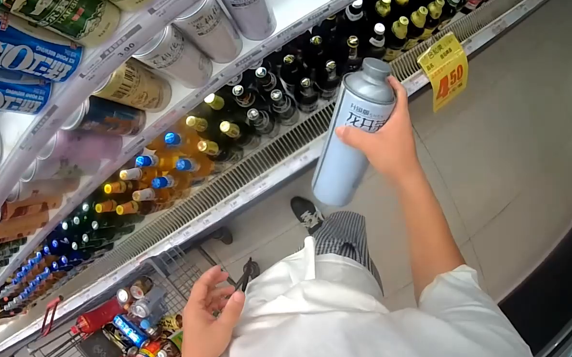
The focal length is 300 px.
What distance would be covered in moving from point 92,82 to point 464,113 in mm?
1542

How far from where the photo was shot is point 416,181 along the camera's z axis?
0.368 meters

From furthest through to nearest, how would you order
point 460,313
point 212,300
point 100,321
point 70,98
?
1. point 100,321
2. point 212,300
3. point 70,98
4. point 460,313

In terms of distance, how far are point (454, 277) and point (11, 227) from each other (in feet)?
2.954

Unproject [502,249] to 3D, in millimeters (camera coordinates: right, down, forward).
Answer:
(1236, 380, 1299)

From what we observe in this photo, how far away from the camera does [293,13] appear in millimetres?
551

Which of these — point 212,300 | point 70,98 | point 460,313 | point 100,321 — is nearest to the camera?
point 460,313

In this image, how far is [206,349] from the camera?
0.341 metres

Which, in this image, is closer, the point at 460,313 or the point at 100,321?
the point at 460,313

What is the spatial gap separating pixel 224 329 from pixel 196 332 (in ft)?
0.125

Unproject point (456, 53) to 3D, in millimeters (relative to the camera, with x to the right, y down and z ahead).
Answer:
(636, -447, 873)

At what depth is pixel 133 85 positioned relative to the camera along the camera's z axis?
43.9 centimetres

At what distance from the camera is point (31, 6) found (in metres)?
0.155

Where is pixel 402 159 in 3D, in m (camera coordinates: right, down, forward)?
(0.155, -0.026, 0.371)

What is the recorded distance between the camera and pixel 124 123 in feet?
1.657

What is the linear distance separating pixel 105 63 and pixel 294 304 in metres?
0.406

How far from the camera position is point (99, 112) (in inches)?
17.02

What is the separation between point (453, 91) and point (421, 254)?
0.895 m

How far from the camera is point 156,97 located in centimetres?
52.8

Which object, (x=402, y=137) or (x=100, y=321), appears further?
(x=100, y=321)

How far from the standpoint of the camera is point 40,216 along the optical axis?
22.38 inches

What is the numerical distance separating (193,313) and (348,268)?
269 mm

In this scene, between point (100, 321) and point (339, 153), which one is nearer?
point (339, 153)
